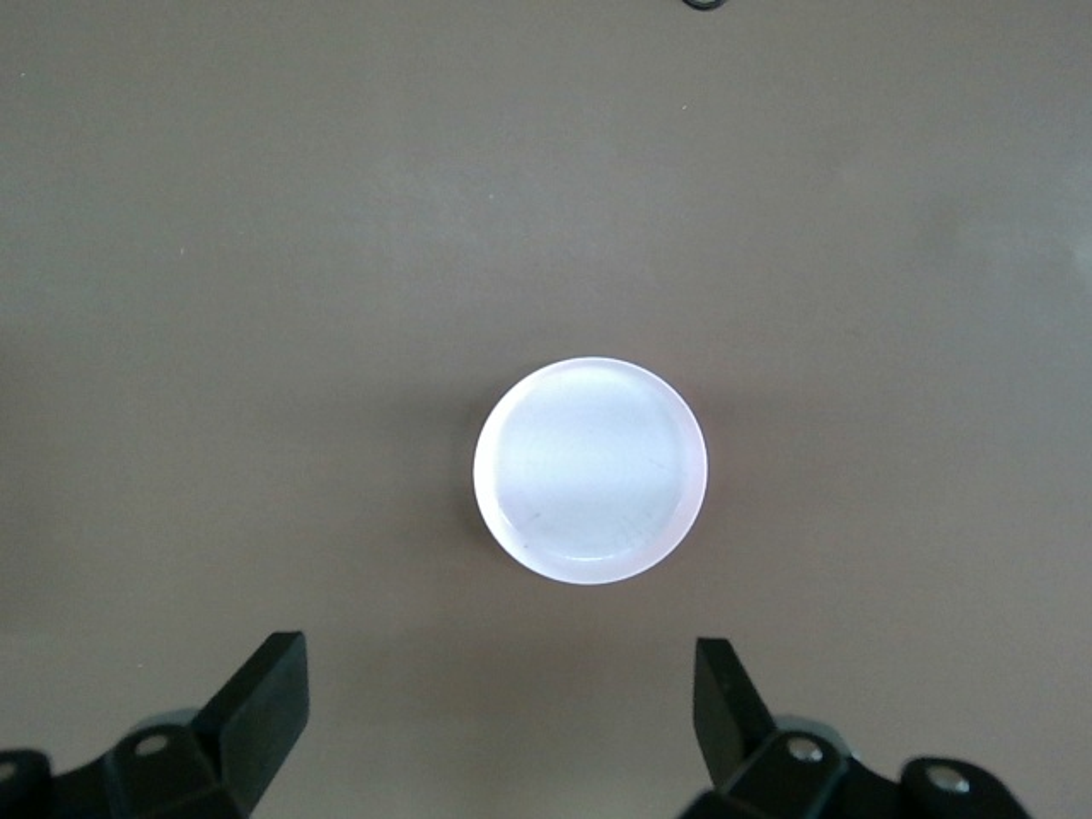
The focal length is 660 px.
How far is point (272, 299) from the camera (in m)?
0.507
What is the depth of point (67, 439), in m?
0.522
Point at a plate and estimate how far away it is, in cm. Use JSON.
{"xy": [589, 456], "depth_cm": 53.2}
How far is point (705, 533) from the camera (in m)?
0.549
